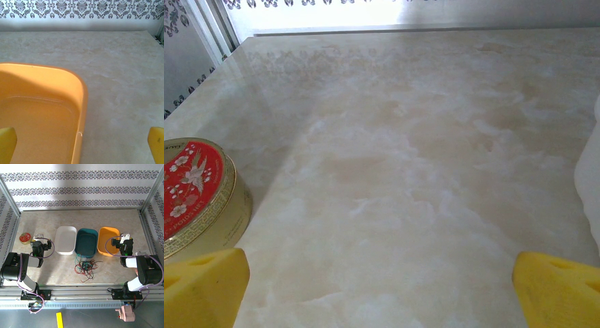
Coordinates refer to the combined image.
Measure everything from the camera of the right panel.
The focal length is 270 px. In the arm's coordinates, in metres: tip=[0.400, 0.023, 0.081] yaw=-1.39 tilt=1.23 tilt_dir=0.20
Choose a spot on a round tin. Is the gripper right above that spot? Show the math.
Round tin: at (231, 217)
Spot straight below the gripper: (383, 320)
Error right in the picture ~ -0.098 m
Error up in the picture ~ 0.054 m
Picture right, in the arm's axes = (cos(yaw), sin(yaw)) = (cos(-1.39), sin(-1.39)) = (0.180, -0.984)
Picture up, in the arm's axes = (-sin(yaw), cos(yaw)) = (0.984, 0.180)
Move = error right * picture right + error up * picture up = -0.098 * (0.180, -0.984) + 0.054 * (0.984, 0.180) = (0.035, 0.106) m
Goal = tip + move = (0.400, 0.023) + (0.035, 0.106) = (0.435, 0.129) m
Length of the move = sqrt(0.035**2 + 0.106**2) = 0.112 m
Lined up (within 0.02 m)? 0.112 >= 0.02, so no
